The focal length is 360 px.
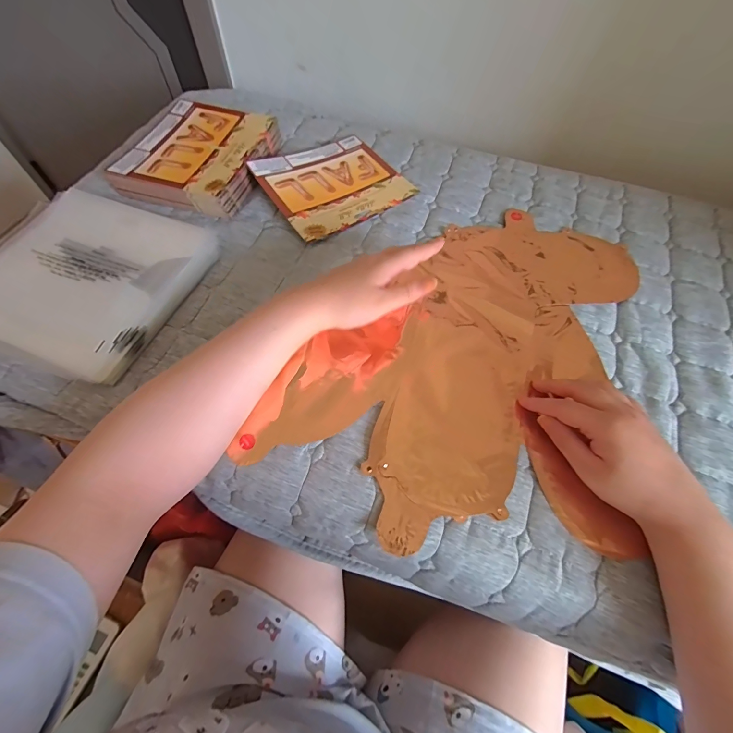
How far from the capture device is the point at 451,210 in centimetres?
51.0

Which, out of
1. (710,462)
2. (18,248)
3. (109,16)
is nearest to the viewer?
(710,462)

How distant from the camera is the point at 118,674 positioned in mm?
477

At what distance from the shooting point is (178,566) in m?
0.54

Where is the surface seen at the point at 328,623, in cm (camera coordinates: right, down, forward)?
(-5.0, 33.8, 47.1)

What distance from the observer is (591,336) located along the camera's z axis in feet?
1.35

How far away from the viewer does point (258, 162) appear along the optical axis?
507mm

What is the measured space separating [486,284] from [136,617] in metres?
0.67

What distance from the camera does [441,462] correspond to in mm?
338

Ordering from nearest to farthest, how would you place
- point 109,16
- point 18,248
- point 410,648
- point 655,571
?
point 655,571 < point 18,248 < point 410,648 < point 109,16

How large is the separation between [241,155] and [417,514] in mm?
524

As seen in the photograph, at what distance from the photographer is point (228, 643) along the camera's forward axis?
42.2 cm

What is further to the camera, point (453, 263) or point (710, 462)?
point (453, 263)

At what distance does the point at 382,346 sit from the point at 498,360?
0.13 m

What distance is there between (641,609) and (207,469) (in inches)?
14.93

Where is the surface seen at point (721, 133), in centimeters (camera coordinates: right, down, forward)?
(56.0, -36.7, 56.4)

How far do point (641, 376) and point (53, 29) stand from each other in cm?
168.2

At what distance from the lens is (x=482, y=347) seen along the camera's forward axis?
0.40 metres

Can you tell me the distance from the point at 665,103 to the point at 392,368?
682mm

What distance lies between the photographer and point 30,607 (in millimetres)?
215

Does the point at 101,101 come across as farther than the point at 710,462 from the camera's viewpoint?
Yes

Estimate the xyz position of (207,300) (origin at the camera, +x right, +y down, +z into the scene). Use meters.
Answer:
(-0.187, -0.078, 0.421)

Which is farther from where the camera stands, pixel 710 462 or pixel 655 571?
pixel 710 462
